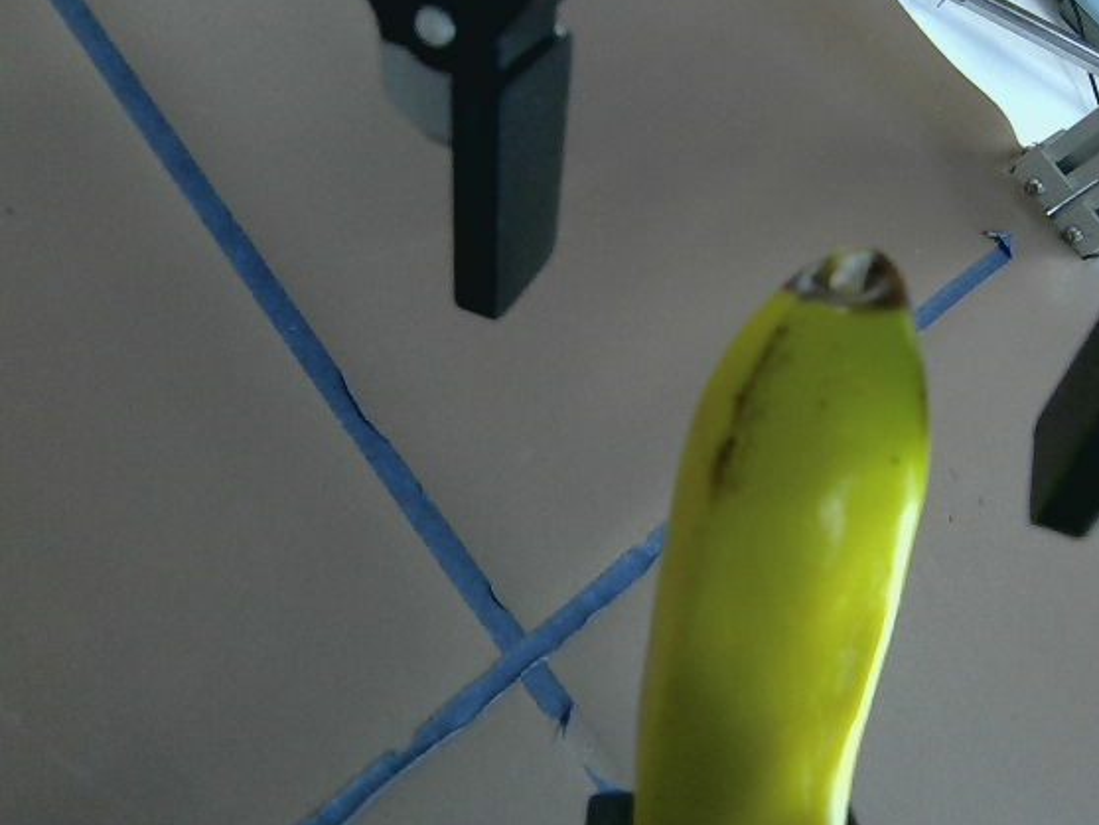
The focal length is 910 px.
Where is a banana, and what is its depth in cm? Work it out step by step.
Pixel: (804, 464)
Endpoints: (667, 523), (906, 569)
Span in pixels = √((906 - 667)² + (569 - 523)²) = 243 px
Physical span ≈ 3.1 cm
Depth = focal length × physical span / span in pixels = 910 × 3.1 / 243 = 11.6 cm
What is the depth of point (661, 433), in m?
0.351
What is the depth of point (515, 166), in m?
0.126
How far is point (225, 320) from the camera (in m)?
0.301
